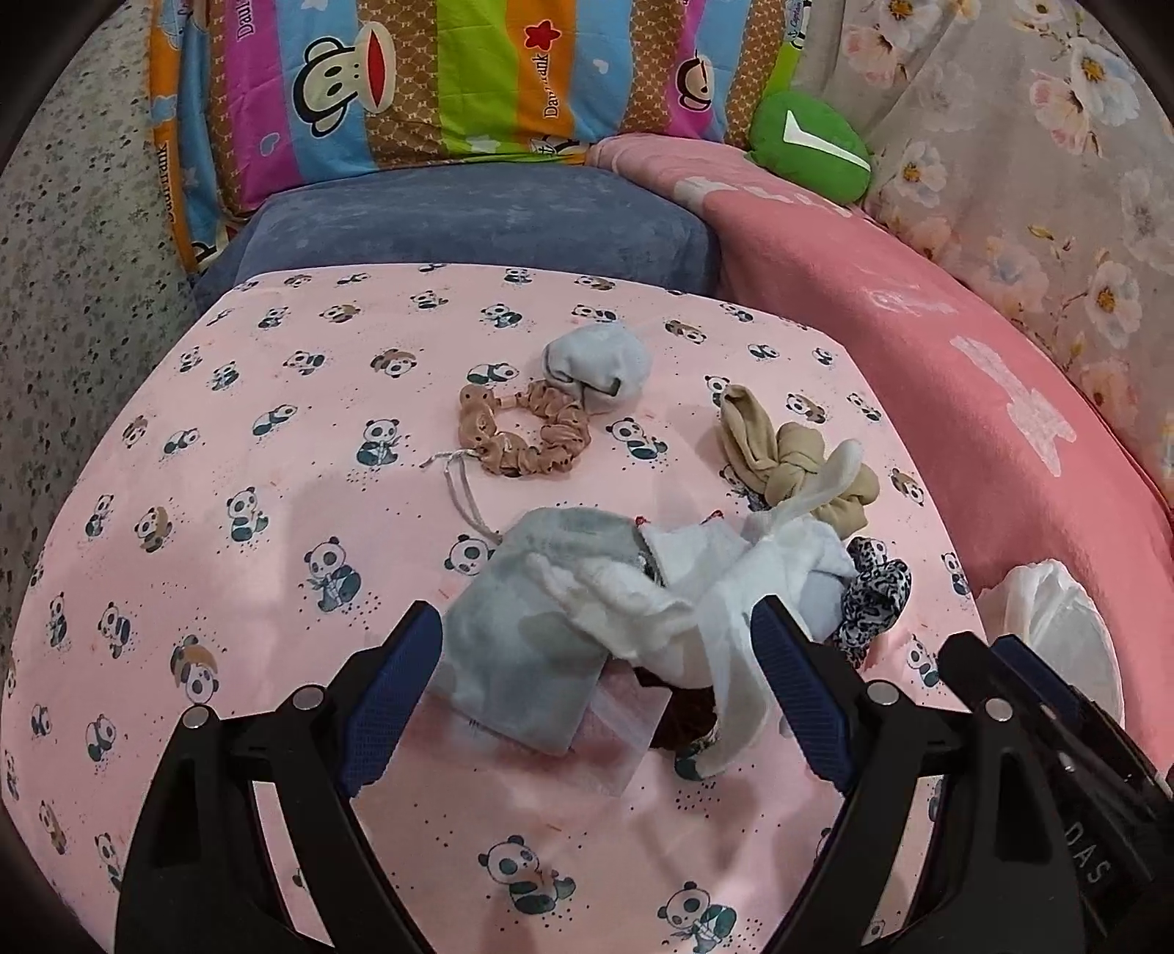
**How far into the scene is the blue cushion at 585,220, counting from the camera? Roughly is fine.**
0.56 m.

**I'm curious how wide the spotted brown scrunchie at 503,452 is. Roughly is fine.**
The spotted brown scrunchie at 503,452: about 0.07 m.

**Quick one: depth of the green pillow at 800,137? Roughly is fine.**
I'd estimate 0.80 m.

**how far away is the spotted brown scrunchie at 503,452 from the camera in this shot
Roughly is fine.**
0.22 m.

